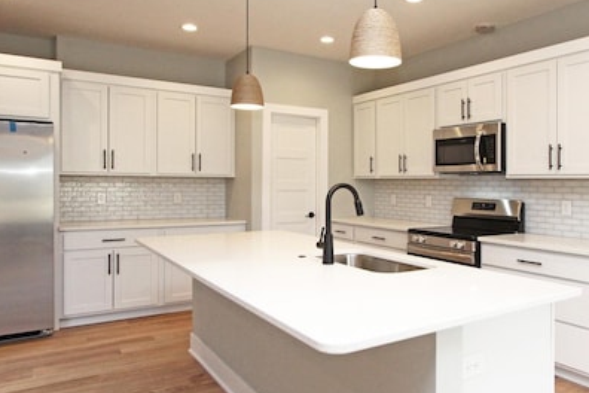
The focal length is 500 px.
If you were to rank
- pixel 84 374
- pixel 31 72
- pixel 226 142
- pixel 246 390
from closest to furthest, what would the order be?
pixel 246 390 < pixel 84 374 < pixel 31 72 < pixel 226 142

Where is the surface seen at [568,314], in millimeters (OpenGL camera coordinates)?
(1746, -753, -2971)

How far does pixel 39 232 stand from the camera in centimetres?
436

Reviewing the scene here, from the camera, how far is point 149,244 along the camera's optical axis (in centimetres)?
314

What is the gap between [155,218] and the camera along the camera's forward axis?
5513mm

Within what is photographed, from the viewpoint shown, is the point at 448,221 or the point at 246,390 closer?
the point at 246,390

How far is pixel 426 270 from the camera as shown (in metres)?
2.15

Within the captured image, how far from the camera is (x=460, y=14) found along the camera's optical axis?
398cm

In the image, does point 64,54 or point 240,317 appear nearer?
point 240,317

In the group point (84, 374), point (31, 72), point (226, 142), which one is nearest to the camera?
point (84, 374)

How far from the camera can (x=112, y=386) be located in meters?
3.29

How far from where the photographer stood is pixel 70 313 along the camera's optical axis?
4.64m

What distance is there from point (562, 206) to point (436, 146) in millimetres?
1238

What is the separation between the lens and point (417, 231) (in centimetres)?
423

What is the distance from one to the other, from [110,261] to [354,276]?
3.35 meters

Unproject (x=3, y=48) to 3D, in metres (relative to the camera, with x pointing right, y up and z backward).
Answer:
(-2.67, 1.36, -5.03)

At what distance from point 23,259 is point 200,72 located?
104 inches

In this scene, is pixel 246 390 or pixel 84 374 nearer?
pixel 246 390

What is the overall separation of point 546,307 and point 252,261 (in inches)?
53.2

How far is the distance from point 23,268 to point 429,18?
12.9 ft

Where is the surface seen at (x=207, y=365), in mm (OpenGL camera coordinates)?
(-588, -1168, -3489)

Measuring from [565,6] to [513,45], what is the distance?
517mm

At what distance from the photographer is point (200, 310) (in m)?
3.67
